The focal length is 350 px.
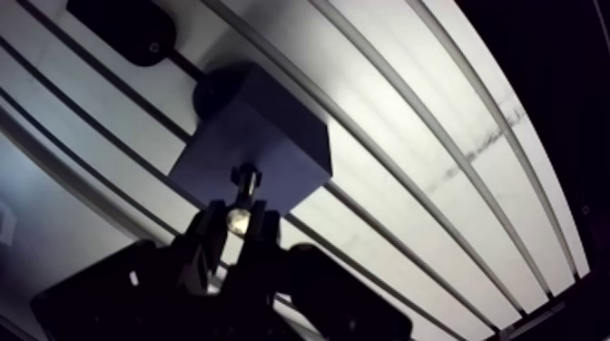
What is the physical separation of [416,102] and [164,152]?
21.2 centimetres

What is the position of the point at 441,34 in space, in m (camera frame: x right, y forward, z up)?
(0.104, 0.228, 0.109)

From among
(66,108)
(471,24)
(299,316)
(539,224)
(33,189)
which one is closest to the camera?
(471,24)

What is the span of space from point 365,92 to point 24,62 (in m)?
0.31

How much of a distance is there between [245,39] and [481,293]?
0.39 meters

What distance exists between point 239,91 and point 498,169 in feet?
0.78

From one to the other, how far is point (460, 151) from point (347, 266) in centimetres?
16.1

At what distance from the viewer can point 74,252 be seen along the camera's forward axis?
348 millimetres

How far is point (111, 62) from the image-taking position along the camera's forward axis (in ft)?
0.78

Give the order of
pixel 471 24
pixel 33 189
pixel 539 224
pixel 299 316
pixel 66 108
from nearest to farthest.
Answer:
pixel 471 24, pixel 66 108, pixel 33 189, pixel 539 224, pixel 299 316

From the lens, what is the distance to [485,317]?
0.43 m

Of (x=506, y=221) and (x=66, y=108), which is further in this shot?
(x=506, y=221)

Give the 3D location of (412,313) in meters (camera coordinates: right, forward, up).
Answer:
(0.141, 0.402, -0.169)

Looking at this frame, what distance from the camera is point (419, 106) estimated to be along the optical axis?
0.856 feet

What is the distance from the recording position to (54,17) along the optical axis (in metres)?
0.21

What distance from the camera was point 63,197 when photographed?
0.30 metres

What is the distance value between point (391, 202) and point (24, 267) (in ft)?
1.65

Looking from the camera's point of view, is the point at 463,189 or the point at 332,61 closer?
the point at 332,61

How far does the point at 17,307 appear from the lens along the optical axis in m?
0.46

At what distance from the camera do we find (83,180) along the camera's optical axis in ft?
0.99

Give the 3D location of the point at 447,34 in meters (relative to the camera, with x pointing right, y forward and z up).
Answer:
(0.109, 0.227, 0.108)

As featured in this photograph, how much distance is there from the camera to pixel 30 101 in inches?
9.91

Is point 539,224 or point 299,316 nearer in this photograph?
point 539,224
